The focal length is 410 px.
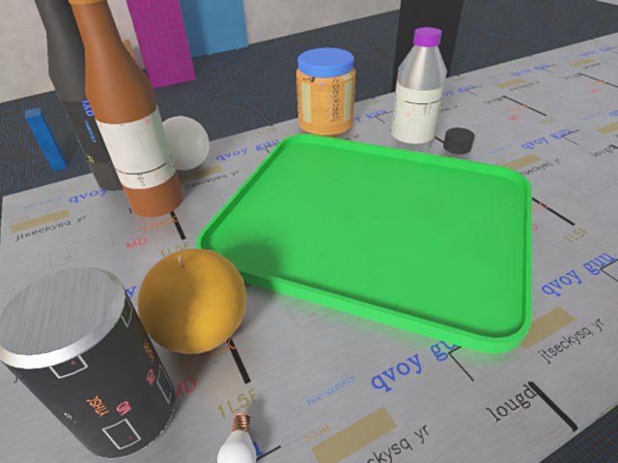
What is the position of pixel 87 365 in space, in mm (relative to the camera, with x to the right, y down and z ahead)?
(-112, 68, 209)

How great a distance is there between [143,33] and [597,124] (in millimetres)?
2590

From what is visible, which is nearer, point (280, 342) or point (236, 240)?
point (280, 342)

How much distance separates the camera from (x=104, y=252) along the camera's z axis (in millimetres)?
427

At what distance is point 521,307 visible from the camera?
14.00 inches

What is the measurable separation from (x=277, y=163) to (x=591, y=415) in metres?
0.41

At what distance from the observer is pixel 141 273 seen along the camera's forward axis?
0.40 metres

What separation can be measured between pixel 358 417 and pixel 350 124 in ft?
1.37

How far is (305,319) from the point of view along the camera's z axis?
356 millimetres

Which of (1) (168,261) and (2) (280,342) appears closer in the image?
(1) (168,261)

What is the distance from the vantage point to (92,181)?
1.724 feet

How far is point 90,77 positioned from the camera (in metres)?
0.37

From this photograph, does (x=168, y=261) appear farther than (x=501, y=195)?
No

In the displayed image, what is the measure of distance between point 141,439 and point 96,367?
3.41 inches

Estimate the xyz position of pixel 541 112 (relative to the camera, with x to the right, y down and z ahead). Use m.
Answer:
(0.355, -0.182, 0.631)

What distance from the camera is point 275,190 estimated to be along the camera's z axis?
0.49m

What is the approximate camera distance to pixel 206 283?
0.30 meters
